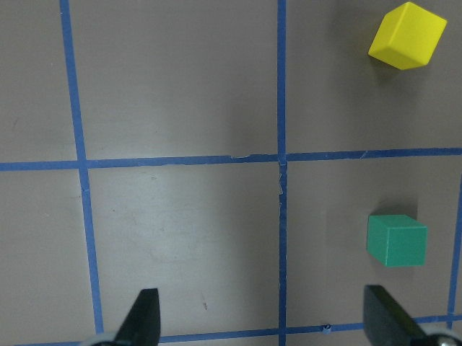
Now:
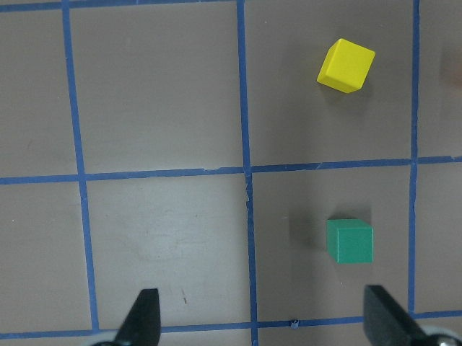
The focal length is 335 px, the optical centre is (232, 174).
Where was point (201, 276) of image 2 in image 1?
[224, 279]
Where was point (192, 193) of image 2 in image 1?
[216, 184]
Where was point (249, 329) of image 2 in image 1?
[276, 336]
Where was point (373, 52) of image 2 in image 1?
[444, 21]
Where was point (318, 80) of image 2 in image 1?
[370, 53]
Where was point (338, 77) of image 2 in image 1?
[403, 49]
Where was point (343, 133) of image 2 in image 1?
[394, 117]
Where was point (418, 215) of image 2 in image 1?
out of view
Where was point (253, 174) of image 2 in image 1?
[289, 162]
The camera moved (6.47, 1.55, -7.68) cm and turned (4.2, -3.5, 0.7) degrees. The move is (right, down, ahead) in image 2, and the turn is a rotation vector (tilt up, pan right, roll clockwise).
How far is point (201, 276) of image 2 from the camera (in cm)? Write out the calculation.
Match in image 1: (224, 279)
Lens distortion: small
Without the rotation = (224, 279) rotated by (-4.2, 3.5, -0.7) degrees = (246, 307)
Shift in x = 246 - 201 = 45 px
Pixels from centre = 246 - 232 = 14 px
Depth = (focal length * move right - pixels from centre * move ahead) / shift = (335 * 6.47 - 14 * (-7.68)) / 45 = (2167.45 - (-107.52)) / 45 = 2274.97 / 45 = 50.6 cm
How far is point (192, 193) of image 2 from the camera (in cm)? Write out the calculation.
Match in image 1: (216, 184)
Lens distortion: small
Without the rotation = (216, 184) rotated by (-4.2, 3.5, -0.7) degrees = (237, 209)
Shift in x = 237 - 192 = 45 px
Pixels from centre = 237 - 232 = 5 px
Depth = (focal length * move right - pixels from centre * move ahead) / shift = (335 * 6.47 - 5 * (-7.68)) / 45 = (2167.45 - (-38.4)) / 45 = 2205.85 / 45 = 49.0 cm
